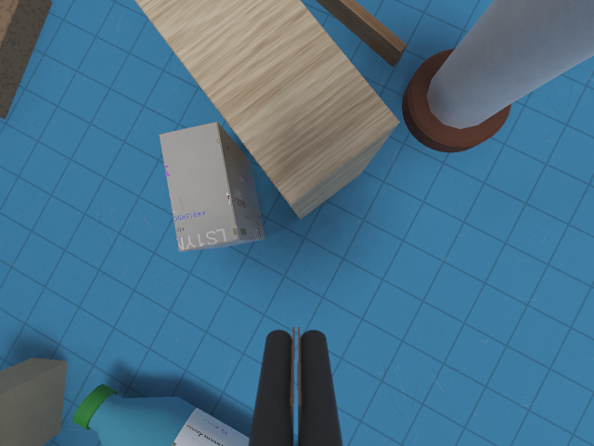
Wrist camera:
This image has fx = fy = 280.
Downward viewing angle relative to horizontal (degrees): 86
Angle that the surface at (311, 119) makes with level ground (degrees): 0
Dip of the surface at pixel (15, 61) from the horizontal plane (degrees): 90
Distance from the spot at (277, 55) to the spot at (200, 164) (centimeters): 7.8
